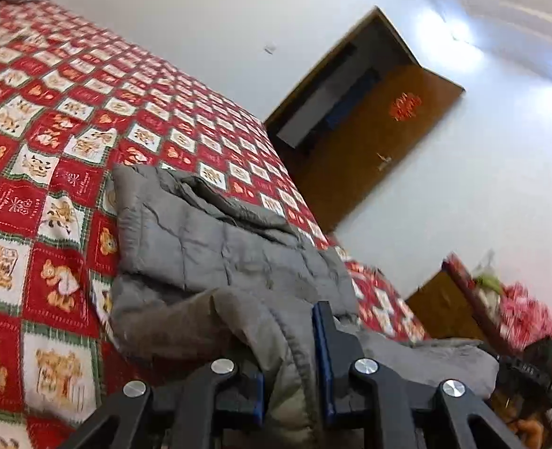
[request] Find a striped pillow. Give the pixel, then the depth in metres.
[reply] There isn't a striped pillow in this view.
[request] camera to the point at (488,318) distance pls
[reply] The point at (488,318) sits about 1.03 m away.
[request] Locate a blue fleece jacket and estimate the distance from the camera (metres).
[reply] I can't tell, because I don't see any blue fleece jacket.
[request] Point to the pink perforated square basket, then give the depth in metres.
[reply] I can't find the pink perforated square basket in this picture.
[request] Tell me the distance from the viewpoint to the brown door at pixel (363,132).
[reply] Roughly 2.79 m from the viewpoint.
